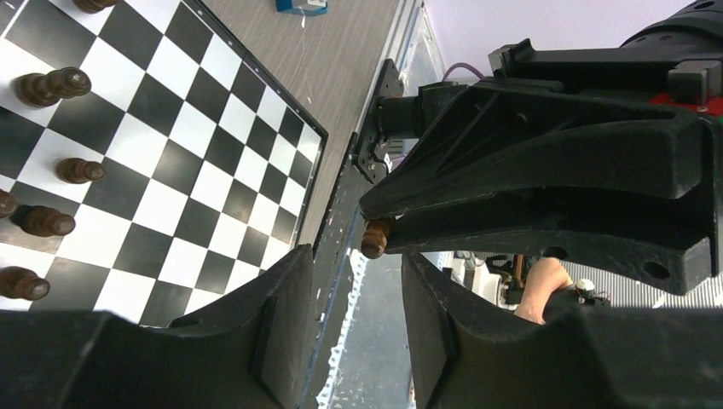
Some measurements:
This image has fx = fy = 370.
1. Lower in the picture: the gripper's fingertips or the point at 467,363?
the point at 467,363
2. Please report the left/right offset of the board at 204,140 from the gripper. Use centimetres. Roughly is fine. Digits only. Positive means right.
-12
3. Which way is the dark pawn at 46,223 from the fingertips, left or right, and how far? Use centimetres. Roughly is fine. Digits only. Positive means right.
-16
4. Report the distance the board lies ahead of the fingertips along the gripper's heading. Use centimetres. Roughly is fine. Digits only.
14
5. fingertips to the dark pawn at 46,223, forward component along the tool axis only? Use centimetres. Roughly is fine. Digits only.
3
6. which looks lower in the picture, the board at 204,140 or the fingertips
the fingertips
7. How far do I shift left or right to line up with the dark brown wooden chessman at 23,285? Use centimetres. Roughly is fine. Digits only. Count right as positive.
-16
